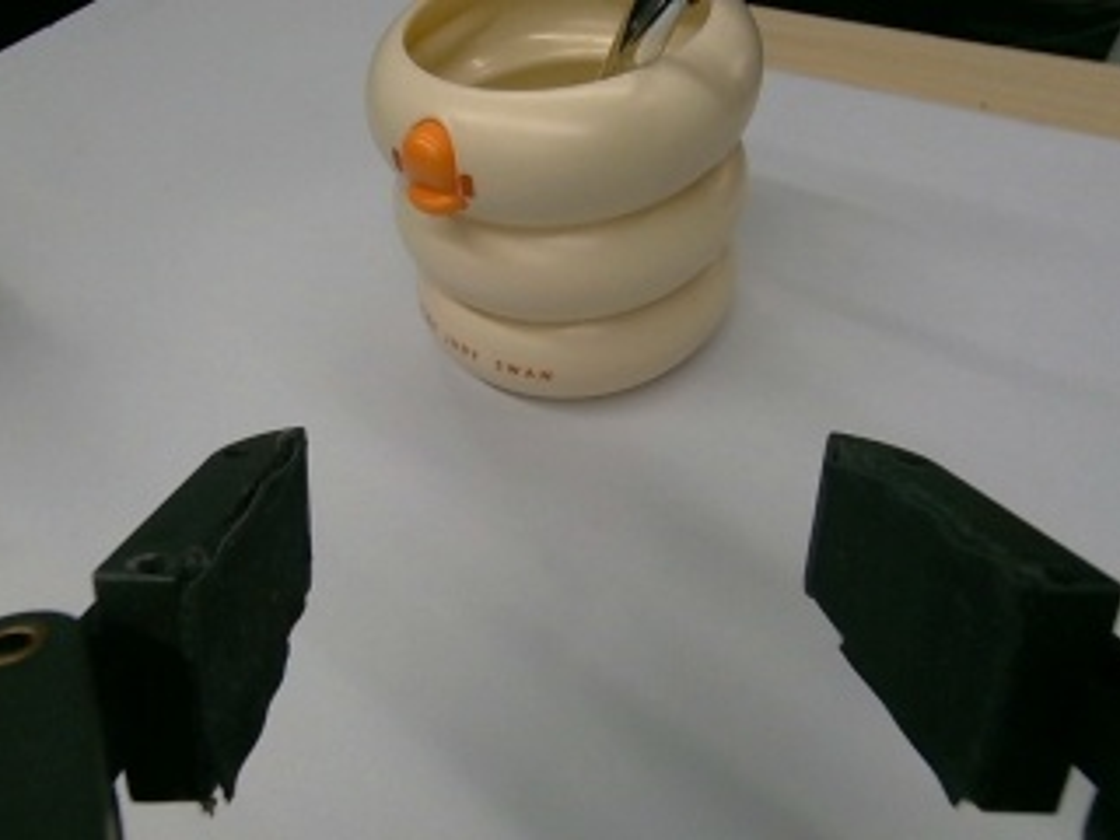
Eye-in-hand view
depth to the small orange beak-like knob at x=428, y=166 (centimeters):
17.5
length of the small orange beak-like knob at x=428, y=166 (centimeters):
2.1
